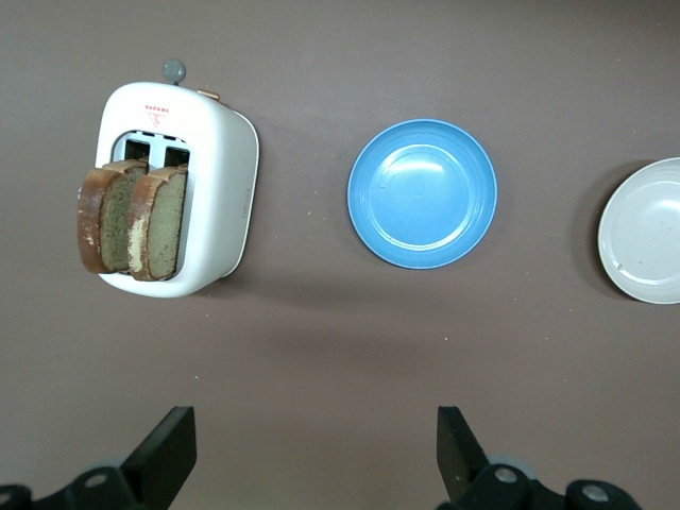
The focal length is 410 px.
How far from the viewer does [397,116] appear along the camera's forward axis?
1.825 feet

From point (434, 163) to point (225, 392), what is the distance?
457 mm

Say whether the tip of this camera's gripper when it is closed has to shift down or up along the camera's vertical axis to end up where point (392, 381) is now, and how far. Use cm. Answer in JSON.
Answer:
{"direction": "down", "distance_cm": 12.1}

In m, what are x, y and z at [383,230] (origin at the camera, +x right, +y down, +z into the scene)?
(0.055, -0.041, 0.574)

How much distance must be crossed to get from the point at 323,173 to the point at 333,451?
0.424 m

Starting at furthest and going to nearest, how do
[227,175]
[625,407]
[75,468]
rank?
[75,468], [625,407], [227,175]

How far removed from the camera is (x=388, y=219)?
0.571 meters

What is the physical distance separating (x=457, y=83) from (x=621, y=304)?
0.393 metres

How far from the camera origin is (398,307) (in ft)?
1.968

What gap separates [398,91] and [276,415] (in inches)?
19.90

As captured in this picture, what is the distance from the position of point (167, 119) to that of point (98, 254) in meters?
0.147

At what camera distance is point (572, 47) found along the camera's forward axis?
0.536 metres

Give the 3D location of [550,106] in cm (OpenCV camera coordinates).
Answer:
(27.9, -20.6, 54.9)

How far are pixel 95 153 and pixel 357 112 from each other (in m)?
0.373

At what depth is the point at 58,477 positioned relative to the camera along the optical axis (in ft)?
2.170

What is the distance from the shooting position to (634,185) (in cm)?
55.1

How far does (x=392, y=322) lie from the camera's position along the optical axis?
60.4 cm

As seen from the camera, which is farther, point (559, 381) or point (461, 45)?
point (559, 381)

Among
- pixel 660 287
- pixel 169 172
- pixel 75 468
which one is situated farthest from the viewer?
pixel 75 468

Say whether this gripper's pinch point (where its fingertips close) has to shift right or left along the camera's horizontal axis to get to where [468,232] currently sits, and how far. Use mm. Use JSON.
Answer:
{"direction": "right", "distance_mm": 181}

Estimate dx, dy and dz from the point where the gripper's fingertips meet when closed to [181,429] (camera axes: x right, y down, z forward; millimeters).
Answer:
(-44, -5, -27)

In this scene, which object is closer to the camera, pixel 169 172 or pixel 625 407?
pixel 169 172

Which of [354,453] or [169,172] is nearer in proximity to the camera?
[169,172]

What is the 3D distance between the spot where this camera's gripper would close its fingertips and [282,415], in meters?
0.508

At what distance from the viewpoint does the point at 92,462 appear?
0.655 m

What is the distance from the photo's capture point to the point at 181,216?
42.7 centimetres

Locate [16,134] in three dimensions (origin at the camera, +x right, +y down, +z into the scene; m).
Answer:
(-0.459, -0.176, 0.573)
